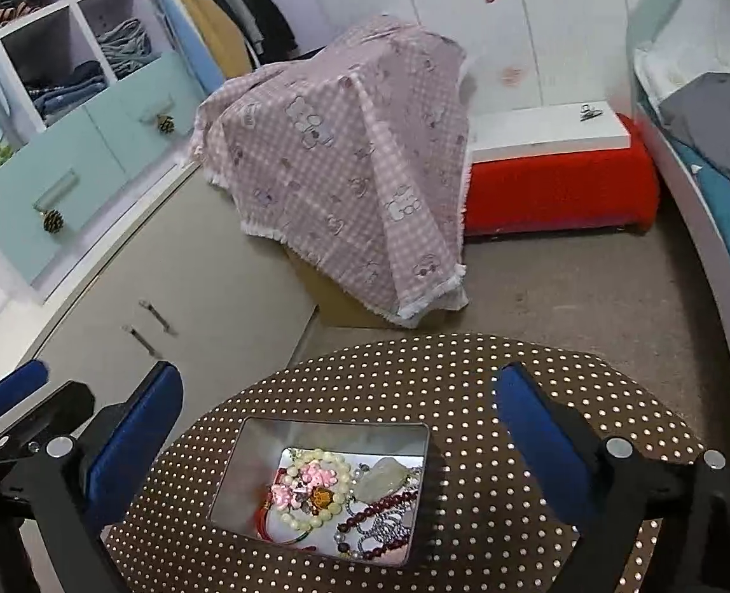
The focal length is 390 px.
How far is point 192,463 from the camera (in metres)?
0.34

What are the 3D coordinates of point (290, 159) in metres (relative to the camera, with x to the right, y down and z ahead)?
(-0.178, -0.331, 0.901)

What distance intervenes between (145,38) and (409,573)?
4.257ft

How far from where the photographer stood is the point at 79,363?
0.62 metres

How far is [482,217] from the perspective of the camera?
1314mm

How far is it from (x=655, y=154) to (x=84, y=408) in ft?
4.82

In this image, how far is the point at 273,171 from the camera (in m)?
0.94

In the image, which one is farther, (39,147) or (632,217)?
(632,217)

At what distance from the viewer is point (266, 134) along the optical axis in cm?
86.8

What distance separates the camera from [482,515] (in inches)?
9.33

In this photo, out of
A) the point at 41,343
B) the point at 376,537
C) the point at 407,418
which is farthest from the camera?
the point at 41,343

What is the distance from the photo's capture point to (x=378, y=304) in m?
1.13

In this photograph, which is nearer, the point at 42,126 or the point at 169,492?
the point at 169,492

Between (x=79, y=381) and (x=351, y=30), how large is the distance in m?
1.37

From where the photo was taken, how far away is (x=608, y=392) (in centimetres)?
25.6

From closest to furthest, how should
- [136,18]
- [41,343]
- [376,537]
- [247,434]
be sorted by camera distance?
[376,537] < [247,434] < [41,343] < [136,18]

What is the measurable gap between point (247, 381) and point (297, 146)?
2.183 ft

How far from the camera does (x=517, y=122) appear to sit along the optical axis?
4.028 feet

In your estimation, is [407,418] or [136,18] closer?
[407,418]

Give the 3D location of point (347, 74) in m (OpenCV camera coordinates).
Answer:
(-0.031, -0.454, 0.719)

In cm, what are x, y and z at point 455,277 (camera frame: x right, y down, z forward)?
(22.1, -4.5, 94.3)

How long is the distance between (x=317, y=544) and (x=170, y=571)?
0.15 meters

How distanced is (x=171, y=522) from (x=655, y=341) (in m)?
1.19
